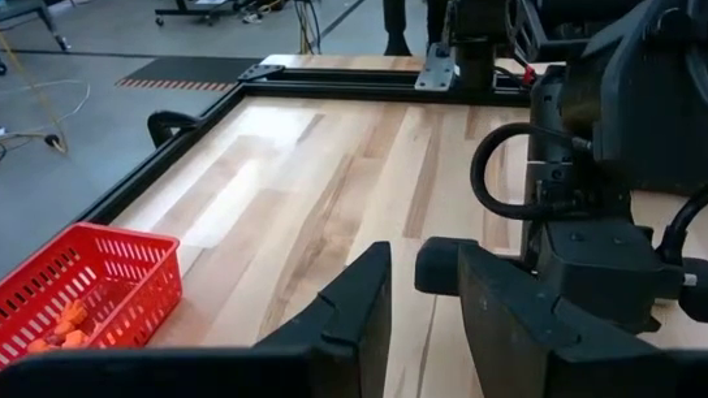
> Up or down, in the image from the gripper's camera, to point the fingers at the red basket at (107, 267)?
Direction: down.
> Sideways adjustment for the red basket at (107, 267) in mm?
262 mm left, approximately.
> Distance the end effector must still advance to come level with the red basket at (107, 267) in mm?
I'd say 230 mm.
